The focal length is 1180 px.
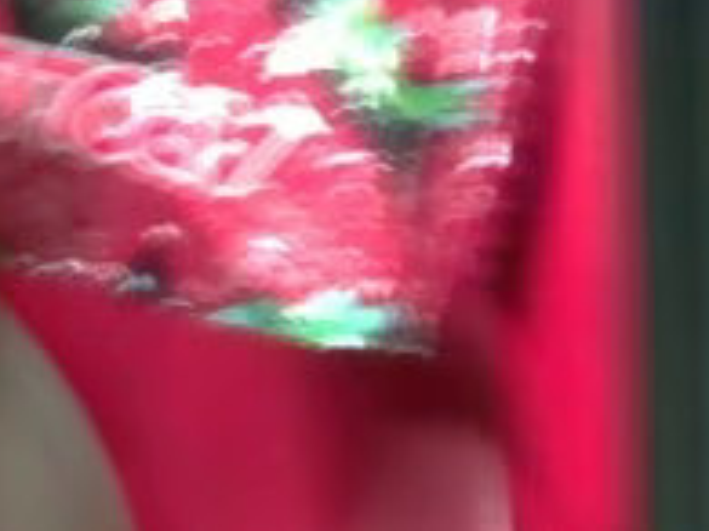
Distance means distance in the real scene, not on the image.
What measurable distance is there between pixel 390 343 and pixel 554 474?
20 millimetres

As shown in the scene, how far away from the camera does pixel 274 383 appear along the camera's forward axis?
12.0cm

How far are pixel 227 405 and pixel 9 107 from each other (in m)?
0.037

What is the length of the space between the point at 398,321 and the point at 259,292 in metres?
0.014

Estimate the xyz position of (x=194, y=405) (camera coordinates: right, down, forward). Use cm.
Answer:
(-1.7, 1.5, 12.2)

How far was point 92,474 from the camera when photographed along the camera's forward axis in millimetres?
121

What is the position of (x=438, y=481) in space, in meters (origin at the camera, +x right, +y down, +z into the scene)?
(0.008, 0.022, 0.120)

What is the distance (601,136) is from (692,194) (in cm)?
1.0

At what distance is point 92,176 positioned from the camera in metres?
0.115

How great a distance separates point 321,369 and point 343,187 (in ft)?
0.063

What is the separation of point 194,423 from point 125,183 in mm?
27

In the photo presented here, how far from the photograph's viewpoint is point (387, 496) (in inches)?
4.78

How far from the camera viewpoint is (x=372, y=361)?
0.387 feet

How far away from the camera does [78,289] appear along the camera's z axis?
0.396 feet

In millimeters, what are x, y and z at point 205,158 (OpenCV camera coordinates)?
(-14, -10, 113)

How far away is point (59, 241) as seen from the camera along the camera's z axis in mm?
119

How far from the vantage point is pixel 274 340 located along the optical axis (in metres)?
0.119

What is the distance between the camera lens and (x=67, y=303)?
0.121m
